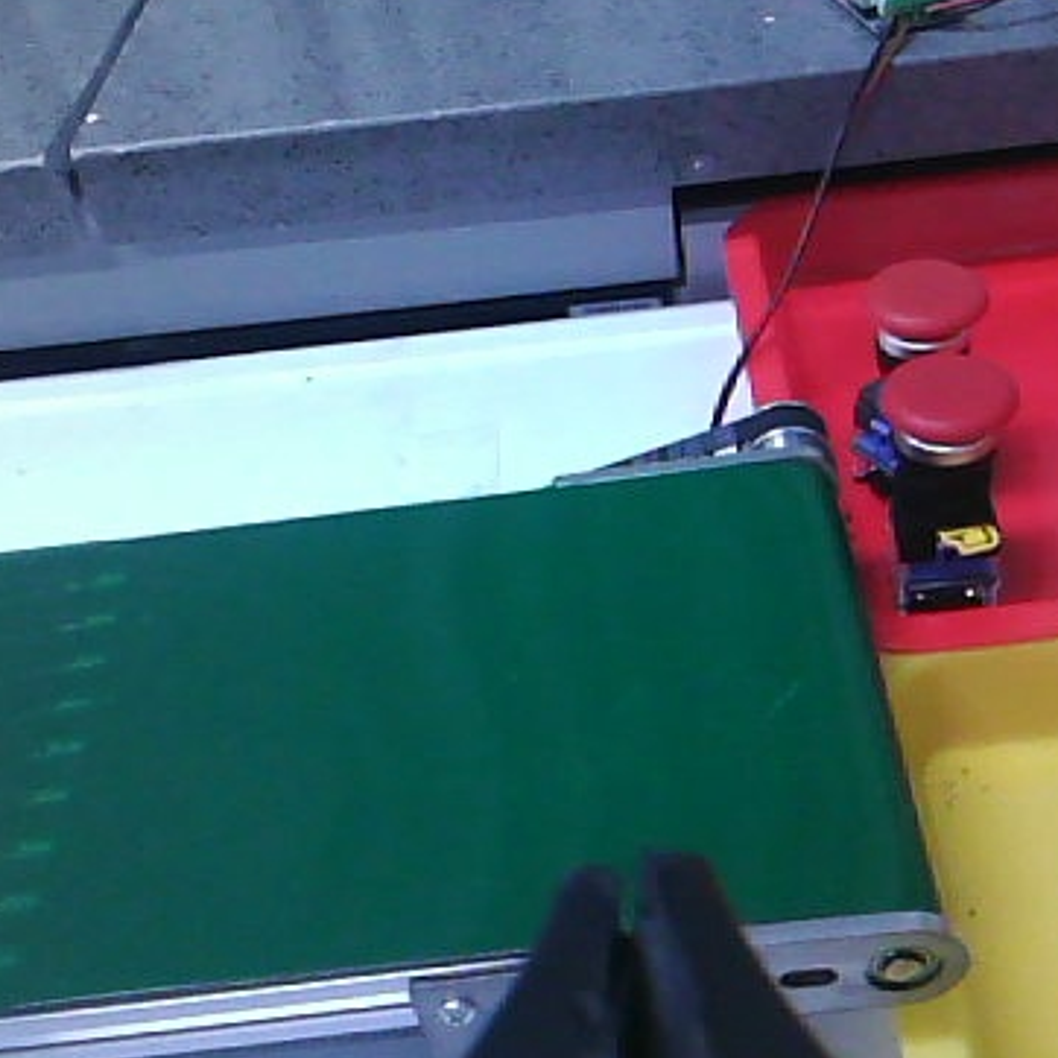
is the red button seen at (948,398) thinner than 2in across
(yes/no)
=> yes
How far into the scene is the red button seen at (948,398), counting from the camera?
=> 15.8in
